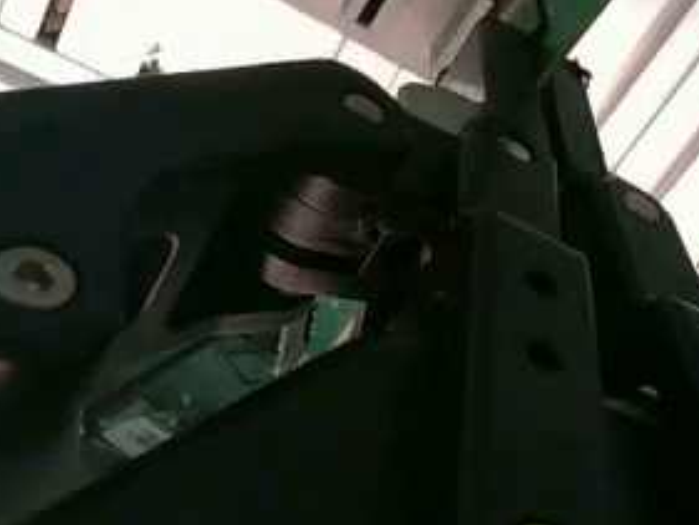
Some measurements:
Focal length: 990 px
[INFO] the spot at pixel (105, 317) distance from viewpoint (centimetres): 7.8
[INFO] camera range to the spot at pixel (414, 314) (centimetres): 10.5
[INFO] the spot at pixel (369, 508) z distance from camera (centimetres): 7.5
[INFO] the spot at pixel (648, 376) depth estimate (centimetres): 10.1
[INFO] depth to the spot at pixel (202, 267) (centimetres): 11.0
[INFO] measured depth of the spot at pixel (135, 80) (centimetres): 10.2
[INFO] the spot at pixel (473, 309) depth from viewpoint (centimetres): 8.7
